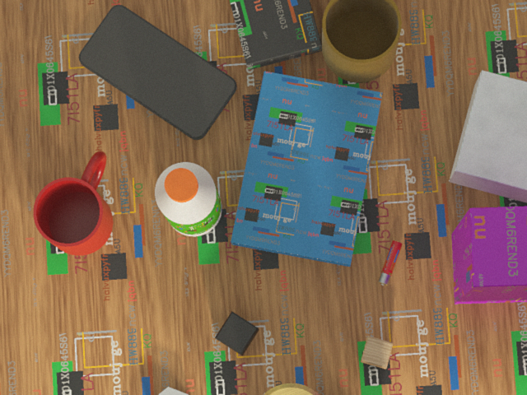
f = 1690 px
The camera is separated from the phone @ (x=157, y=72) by 1.69 meters.
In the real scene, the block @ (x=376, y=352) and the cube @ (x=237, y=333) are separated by 0.14 meters, point to point.
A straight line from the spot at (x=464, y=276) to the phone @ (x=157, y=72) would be 0.38 meters long.
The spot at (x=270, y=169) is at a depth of 1.66 meters.
